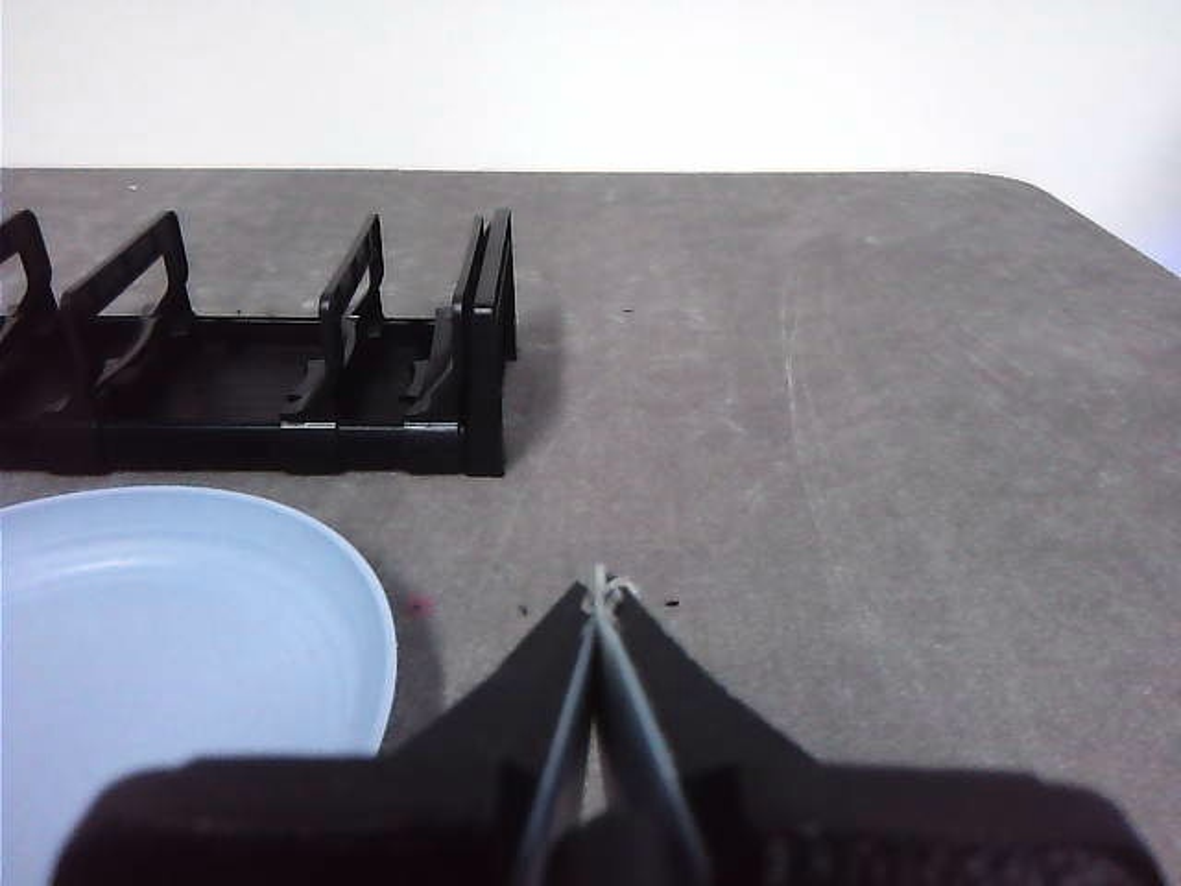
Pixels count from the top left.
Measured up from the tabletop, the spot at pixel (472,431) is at 21 millimetres.
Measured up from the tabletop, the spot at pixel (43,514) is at 18 millimetres.
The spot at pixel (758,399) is 0 millimetres above the tabletop.
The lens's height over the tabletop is 214 millimetres.
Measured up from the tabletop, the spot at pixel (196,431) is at 19 millimetres.
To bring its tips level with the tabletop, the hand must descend 118 millimetres.
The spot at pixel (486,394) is 39 millimetres above the tabletop.
